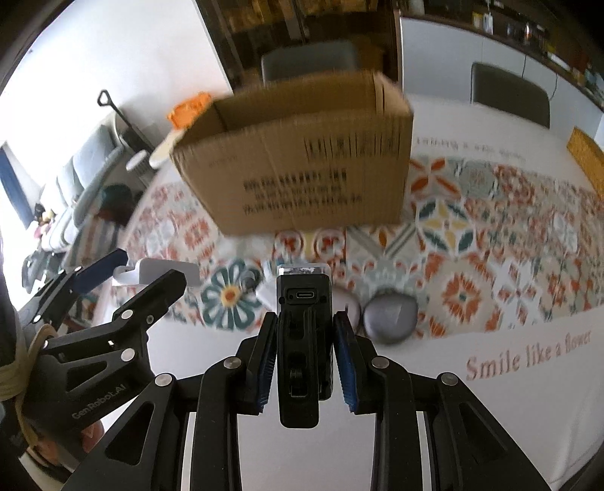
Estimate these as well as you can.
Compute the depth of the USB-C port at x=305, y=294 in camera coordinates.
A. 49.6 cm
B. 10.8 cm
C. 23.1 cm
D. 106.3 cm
B. 10.8 cm
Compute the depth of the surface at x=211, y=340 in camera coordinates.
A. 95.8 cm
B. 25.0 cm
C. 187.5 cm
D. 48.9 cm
B. 25.0 cm
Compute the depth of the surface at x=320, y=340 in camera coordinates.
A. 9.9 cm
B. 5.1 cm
A. 9.9 cm
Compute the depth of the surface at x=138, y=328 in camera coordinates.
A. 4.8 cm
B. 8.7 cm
B. 8.7 cm
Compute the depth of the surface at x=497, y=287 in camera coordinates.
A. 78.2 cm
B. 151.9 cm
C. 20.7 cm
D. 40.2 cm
C. 20.7 cm
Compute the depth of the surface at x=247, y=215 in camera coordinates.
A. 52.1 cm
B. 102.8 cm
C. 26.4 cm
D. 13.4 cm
C. 26.4 cm
